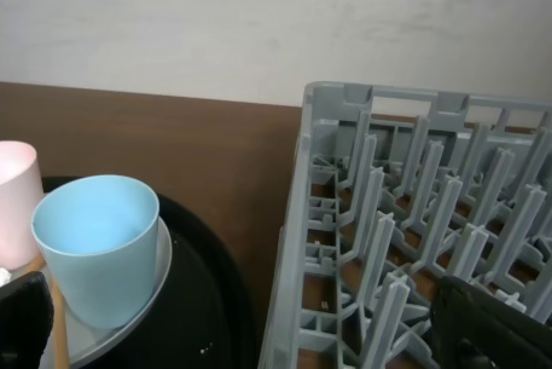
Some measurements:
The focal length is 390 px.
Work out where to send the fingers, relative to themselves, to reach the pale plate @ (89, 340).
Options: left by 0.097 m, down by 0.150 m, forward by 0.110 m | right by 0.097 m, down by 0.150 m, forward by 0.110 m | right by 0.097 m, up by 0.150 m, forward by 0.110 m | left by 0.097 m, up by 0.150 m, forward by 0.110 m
left by 0.097 m, down by 0.150 m, forward by 0.110 m
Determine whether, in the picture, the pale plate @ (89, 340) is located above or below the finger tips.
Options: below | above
below
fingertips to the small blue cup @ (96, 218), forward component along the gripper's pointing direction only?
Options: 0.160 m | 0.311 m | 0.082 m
0.160 m
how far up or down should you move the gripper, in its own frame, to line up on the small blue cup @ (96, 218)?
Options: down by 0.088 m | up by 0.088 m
down by 0.088 m
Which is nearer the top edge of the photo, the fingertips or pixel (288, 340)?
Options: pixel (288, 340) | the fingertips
the fingertips
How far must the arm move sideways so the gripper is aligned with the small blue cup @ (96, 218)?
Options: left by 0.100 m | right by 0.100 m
left by 0.100 m
